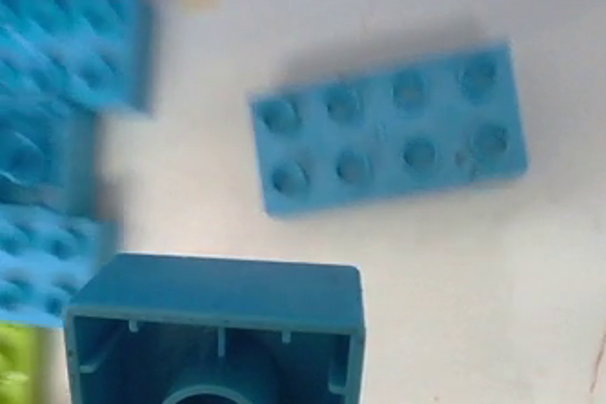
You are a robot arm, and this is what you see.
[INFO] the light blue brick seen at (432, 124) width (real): 3.1 cm.
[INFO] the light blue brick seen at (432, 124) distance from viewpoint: 17.1 cm.
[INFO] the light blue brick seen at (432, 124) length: 6.2 cm.
